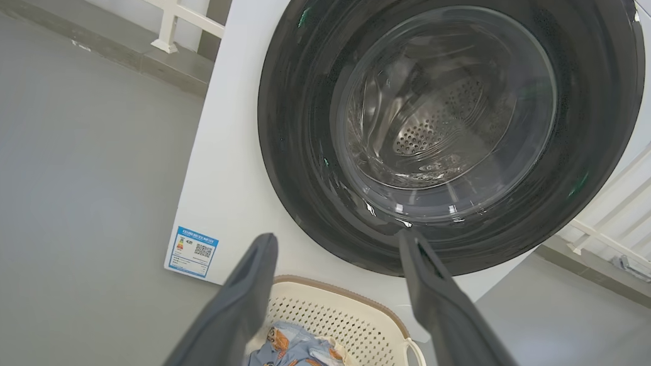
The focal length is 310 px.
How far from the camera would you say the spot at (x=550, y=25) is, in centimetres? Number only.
32

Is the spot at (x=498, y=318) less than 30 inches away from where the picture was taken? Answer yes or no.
no

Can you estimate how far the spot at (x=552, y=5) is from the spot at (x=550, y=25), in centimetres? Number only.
2

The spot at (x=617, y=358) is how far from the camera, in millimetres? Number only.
1039

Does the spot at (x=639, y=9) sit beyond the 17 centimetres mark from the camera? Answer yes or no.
yes

